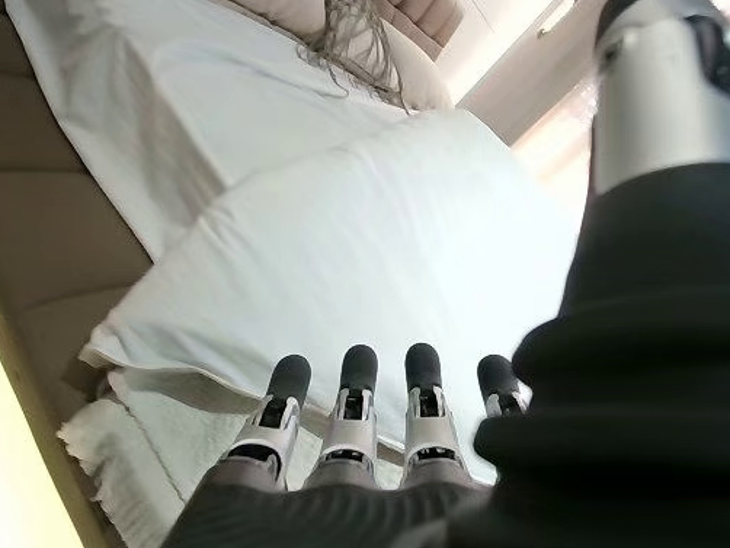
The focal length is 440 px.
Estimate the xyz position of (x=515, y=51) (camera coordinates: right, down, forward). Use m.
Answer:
(1.005, -1.476, 2.823)

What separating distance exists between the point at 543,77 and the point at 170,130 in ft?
9.389

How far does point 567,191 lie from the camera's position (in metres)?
2.984

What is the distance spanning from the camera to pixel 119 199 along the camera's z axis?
61.8cm

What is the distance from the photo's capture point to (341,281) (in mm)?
462

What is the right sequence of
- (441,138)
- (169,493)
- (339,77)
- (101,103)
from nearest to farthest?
1. (169,493)
2. (101,103)
3. (441,138)
4. (339,77)

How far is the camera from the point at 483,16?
7.820ft

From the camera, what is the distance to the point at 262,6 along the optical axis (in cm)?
101.8

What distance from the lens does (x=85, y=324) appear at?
510 millimetres

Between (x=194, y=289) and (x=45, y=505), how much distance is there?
0.263m

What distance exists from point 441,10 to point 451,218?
1.647 m

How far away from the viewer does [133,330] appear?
1.317 feet

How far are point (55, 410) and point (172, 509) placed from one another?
15.6 cm

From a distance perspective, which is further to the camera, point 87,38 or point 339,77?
point 339,77

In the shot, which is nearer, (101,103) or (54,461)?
(54,461)

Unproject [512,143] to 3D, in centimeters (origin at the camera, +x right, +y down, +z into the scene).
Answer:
(105.7, -93.1, 305.0)

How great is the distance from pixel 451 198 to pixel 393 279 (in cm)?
30.4

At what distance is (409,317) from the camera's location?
18.78 inches

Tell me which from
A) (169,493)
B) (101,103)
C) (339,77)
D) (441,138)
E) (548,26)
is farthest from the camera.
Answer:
(548,26)

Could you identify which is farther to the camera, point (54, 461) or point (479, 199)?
point (479, 199)

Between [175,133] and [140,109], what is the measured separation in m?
0.066

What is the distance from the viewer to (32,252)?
53.0 centimetres

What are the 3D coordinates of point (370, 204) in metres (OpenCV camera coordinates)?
(0.009, -0.091, 0.568)
